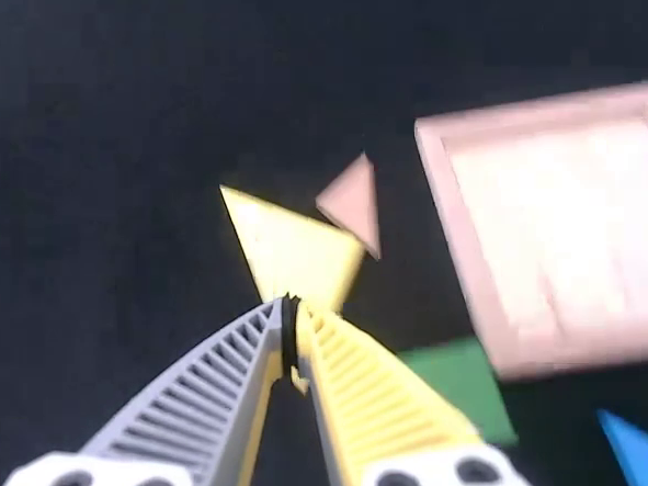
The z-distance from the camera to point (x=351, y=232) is 23.1 centimeters.
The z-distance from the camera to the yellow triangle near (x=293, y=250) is 22.4 centimeters.
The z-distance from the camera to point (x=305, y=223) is 23.2 centimeters.
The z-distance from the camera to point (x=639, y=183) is 23.4 centimeters.
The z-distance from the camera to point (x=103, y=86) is 28.2 centimeters.
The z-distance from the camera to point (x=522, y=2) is 29.6 centimeters.
